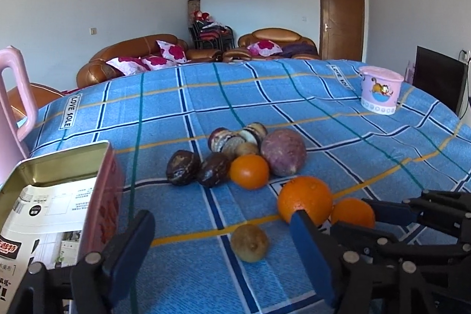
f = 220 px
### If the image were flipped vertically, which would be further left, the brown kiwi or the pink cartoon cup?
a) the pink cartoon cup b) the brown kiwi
b)

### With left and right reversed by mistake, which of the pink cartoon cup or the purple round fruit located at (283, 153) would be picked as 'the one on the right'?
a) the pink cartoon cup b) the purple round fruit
b)

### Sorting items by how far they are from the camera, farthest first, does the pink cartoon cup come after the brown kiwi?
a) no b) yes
a)

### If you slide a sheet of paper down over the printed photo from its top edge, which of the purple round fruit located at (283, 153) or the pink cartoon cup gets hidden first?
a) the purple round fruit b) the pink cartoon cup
b)

